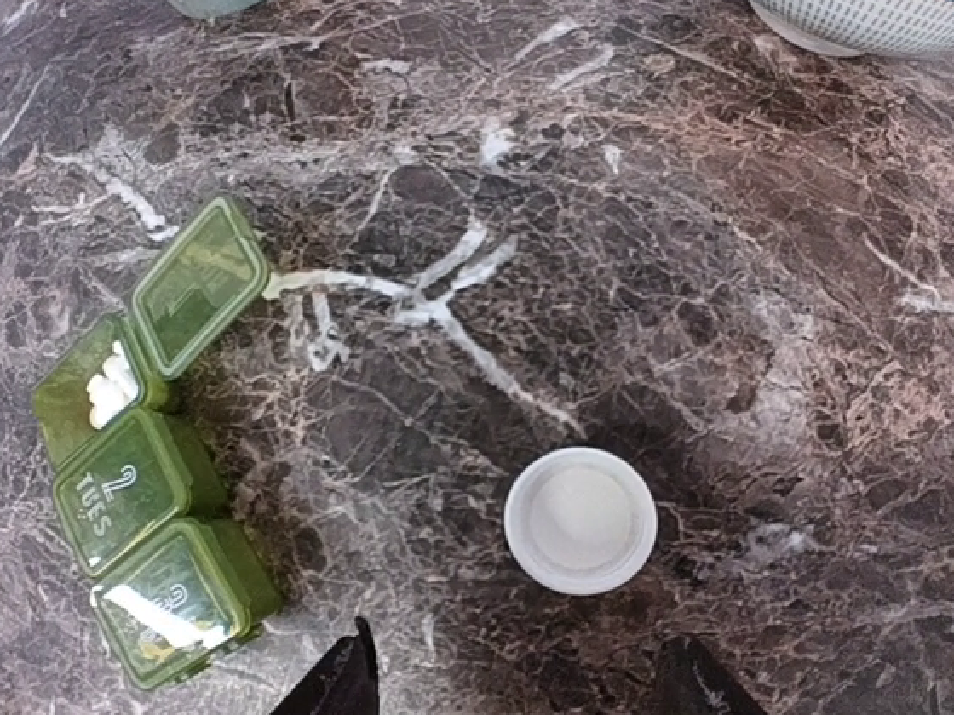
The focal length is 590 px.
From the hand camera, give the white round cap's vertical offset from the gripper centerline. -> up 1.1 cm
Robot, how far forward along the tool axis is the white round cap from your fingertips? -> about 2.8 cm
How far sideways must you move the gripper to be aligned with the white round cap? -> right 1.3 cm
